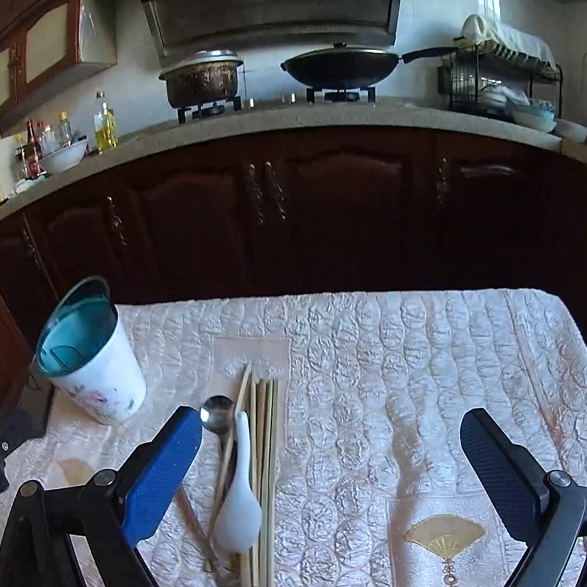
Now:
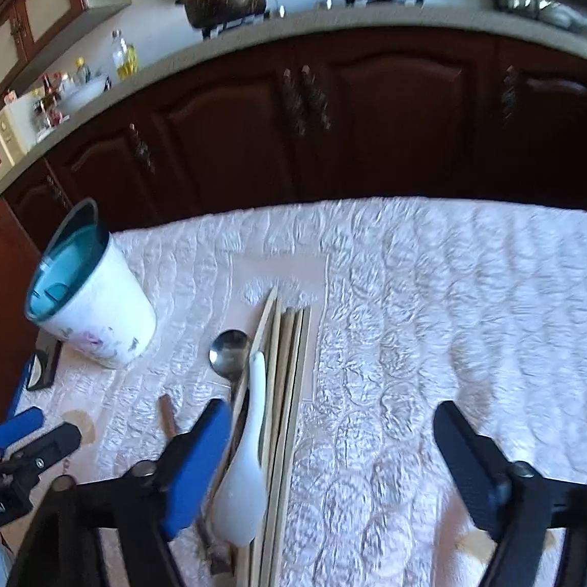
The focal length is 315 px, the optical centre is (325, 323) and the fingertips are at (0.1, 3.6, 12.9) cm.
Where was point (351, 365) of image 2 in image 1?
[312, 420]
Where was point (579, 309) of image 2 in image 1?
[488, 367]
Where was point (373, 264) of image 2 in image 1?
[325, 345]
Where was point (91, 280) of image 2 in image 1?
[105, 347]
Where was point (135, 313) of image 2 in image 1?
[132, 379]
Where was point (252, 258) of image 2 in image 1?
[230, 339]
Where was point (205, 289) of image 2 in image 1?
[190, 363]
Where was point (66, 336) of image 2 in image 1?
[77, 392]
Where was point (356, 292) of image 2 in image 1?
[313, 367]
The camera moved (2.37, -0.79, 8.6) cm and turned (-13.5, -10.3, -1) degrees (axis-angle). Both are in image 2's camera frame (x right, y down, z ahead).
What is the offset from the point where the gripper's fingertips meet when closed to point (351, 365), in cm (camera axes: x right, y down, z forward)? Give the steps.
Match in image 1: (312, 420)
Lens distortion: too large to triangulate
Depth by eye ≈ 23.8 cm
Right of the camera = (x − centre x) × depth / focal length = (351 − 325) × 23.8 / 315 = 2.0 cm
Down from the camera = (y − centre y) × depth / focal length = (365 − 323) × 23.8 / 315 = 3.2 cm
From the fingertips = (right, down, depth) − fingertips = (2.0, 3.2, 23.8) − (0.1, 3.6, 12.9) = (1.9, -0.4, 10.9) cm
If I closed now, would that point be between the fingertips? no
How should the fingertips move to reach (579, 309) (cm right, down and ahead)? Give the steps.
Match in image 1: (488, 367)
Lens distortion: too large to triangulate
Depth by eye ≈ 20.9 cm
Right of the camera ≈ 22.2 cm
Down from the camera ≈ -1.2 cm
From the fingertips = (right, down, depth) − fingertips = (22.2, -1.2, 20.9) − (0.1, 3.6, 12.9) = (22.1, -4.8, 8.0) cm
If I closed now, would that point be between the fingertips? no
